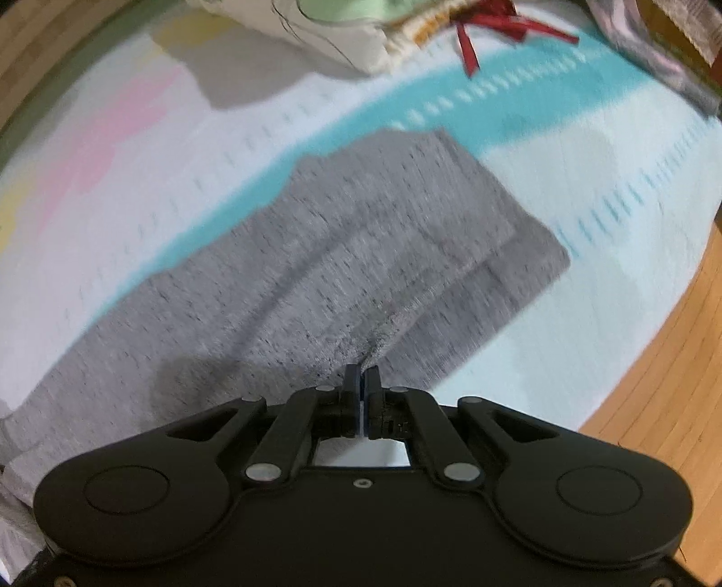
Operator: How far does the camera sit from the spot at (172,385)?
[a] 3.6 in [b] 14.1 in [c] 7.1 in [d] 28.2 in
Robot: c
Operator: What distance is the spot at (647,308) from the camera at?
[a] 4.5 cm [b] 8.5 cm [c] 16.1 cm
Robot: c
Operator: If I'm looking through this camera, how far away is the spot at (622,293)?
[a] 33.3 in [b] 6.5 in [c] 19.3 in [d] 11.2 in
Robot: b
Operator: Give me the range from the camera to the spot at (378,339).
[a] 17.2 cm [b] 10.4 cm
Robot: a
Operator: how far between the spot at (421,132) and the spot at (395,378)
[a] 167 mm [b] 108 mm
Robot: a
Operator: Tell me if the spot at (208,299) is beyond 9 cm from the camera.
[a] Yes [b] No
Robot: a
